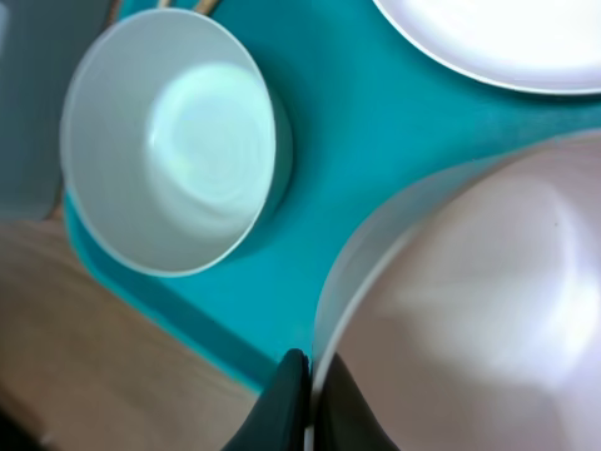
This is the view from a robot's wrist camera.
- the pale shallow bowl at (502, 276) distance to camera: 12.0 cm
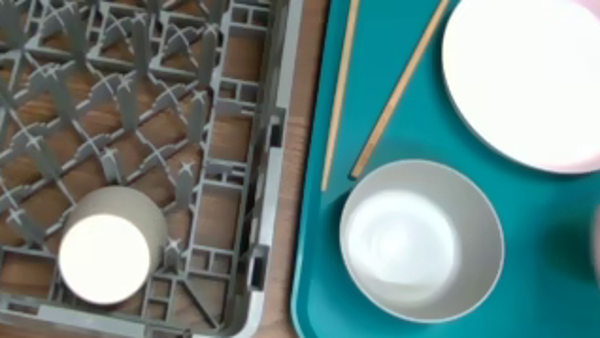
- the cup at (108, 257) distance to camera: 35.7 cm
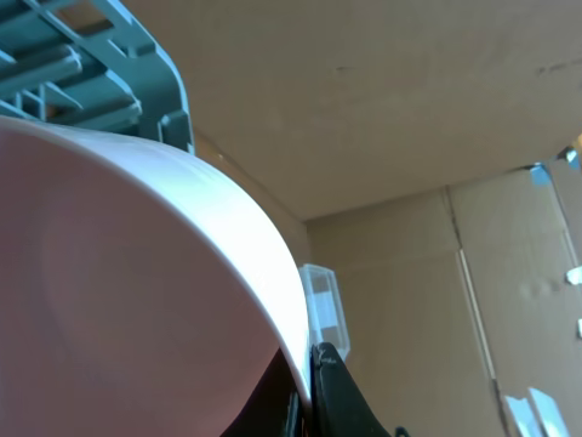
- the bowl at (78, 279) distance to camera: 12.5 cm
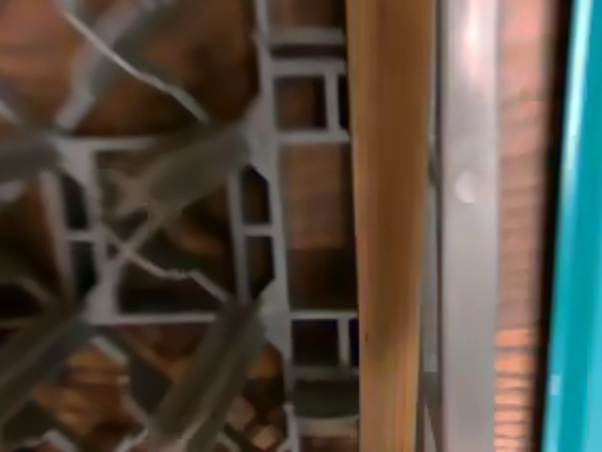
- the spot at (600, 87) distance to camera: 19.5 cm
